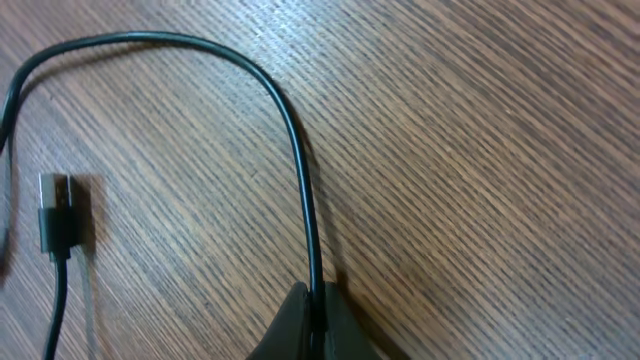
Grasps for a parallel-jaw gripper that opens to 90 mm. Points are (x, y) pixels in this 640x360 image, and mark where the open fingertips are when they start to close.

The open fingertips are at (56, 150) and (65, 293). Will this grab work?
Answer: No

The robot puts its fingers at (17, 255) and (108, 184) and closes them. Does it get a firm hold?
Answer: Yes

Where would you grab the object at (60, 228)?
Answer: [[34, 245], [95, 247]]

